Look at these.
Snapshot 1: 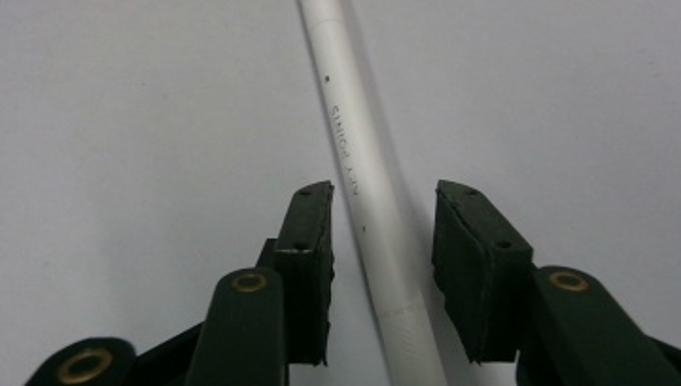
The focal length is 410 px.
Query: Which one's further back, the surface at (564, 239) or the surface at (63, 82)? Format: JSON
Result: {"answer": "surface at (63, 82)"}
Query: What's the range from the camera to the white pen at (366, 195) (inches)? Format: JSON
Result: {"answer_in": 4.5}
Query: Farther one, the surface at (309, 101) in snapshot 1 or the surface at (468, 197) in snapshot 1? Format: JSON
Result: {"answer": "surface at (309, 101) in snapshot 1"}
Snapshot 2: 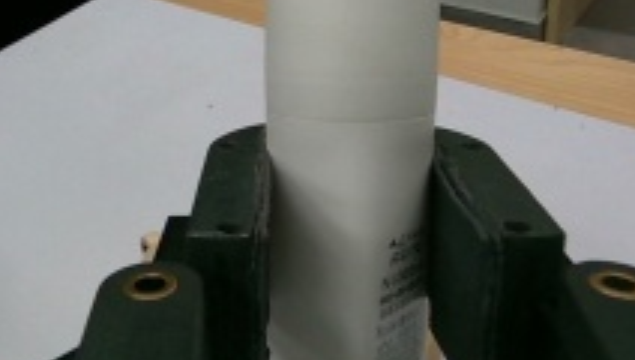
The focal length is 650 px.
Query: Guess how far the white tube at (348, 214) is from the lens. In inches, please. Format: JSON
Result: {"answer_in": 3.2}
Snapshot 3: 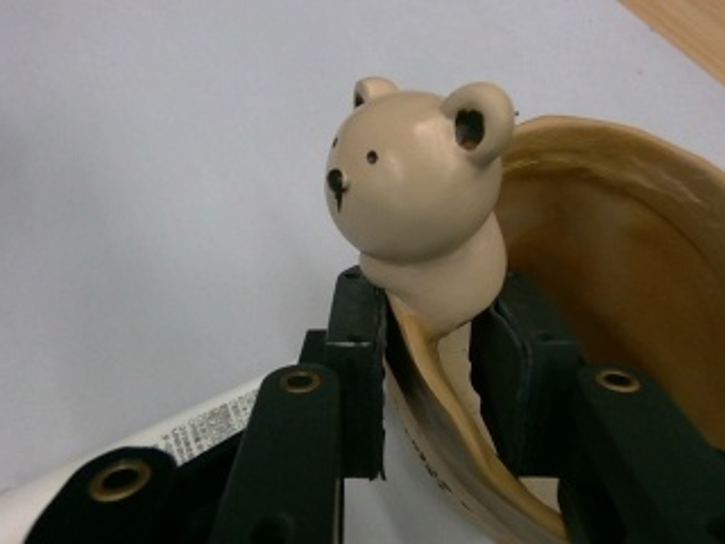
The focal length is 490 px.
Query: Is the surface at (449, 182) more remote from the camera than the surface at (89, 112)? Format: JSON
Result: {"answer": false}
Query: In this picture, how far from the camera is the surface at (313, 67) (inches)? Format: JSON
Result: {"answer_in": 8.9}
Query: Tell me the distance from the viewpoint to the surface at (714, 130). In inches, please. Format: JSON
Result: {"answer_in": 7.9}
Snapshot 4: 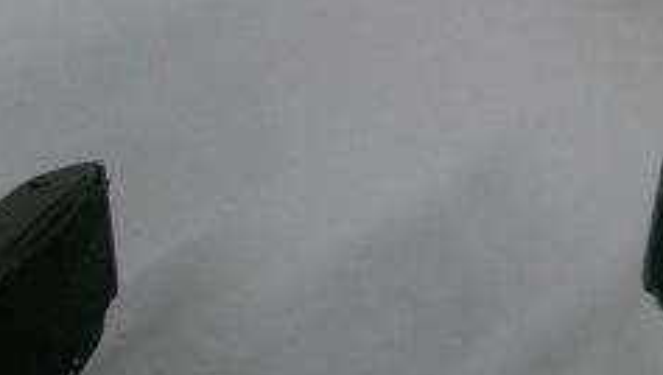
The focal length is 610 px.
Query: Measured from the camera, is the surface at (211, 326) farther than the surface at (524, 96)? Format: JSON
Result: {"answer": false}
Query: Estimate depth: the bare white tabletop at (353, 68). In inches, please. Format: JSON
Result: {"answer_in": 5.6}
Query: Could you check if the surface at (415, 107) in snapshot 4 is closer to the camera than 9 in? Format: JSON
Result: {"answer": true}
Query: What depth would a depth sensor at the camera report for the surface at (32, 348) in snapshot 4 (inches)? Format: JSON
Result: {"answer_in": 2.7}
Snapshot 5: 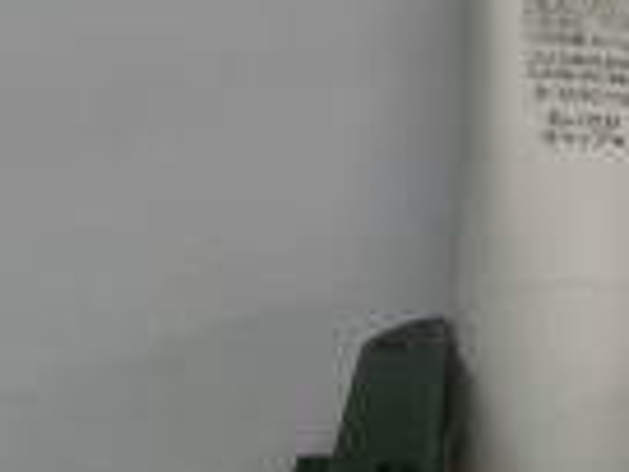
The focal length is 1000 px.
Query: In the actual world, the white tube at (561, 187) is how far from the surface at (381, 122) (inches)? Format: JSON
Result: {"answer_in": 1.8}
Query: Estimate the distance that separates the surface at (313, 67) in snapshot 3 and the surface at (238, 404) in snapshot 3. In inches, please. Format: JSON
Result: {"answer_in": 6.1}
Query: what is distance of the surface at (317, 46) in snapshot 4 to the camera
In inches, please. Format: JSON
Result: {"answer_in": 5.7}
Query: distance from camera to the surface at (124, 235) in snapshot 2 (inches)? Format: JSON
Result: {"answer_in": 13.2}
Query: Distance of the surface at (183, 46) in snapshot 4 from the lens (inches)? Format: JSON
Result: {"answer_in": 5.5}
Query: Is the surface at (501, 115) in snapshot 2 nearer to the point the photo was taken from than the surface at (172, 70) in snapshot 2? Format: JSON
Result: {"answer": true}
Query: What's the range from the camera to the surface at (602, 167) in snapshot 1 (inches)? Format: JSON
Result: {"answer_in": 4.9}
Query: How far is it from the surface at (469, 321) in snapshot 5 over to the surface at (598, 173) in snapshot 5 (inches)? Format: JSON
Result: {"answer_in": 0.7}
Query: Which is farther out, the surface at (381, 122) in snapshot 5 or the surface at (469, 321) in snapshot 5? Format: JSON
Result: {"answer": "surface at (381, 122) in snapshot 5"}
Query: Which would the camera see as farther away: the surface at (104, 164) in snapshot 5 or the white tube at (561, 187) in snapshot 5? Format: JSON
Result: {"answer": "surface at (104, 164) in snapshot 5"}
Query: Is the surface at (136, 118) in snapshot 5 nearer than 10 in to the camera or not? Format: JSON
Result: {"answer": true}
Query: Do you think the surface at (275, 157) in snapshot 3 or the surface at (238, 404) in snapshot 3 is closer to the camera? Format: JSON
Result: {"answer": "surface at (238, 404) in snapshot 3"}
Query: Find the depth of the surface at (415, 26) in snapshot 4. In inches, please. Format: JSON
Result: {"answer_in": 5.9}
